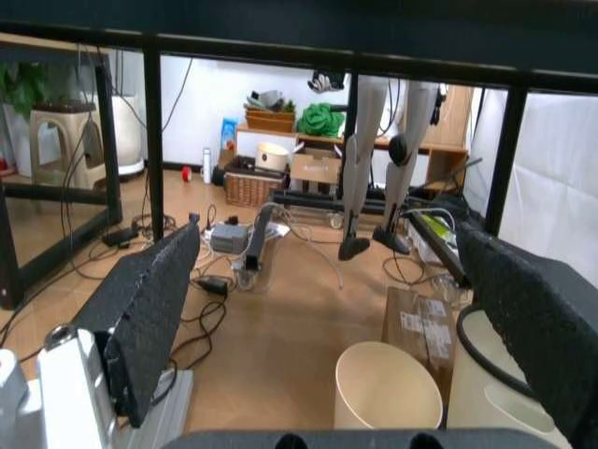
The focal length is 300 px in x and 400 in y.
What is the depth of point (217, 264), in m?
1.53
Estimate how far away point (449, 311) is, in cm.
97.4
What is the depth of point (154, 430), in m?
0.77
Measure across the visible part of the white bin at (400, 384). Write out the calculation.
True span ≈ 21.8 cm
Edge pixels: (336, 384), (435, 384)
Apparent span = 435 − 336 = 99 px
